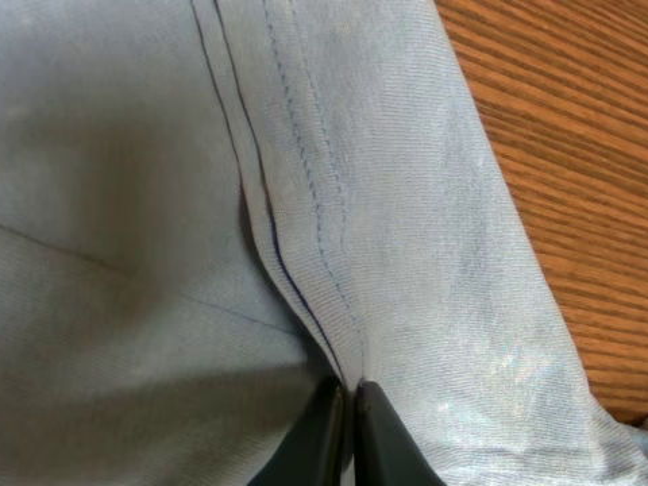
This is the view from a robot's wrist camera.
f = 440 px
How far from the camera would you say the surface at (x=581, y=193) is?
0.125m.
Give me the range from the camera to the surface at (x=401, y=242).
0.109m.
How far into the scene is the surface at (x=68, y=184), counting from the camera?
0.089m.
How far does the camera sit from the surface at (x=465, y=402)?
0.117m.
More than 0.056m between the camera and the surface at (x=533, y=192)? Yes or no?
Yes.
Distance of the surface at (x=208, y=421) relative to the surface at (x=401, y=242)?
0.062m.
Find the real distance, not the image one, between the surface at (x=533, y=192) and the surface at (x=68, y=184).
0.114m.
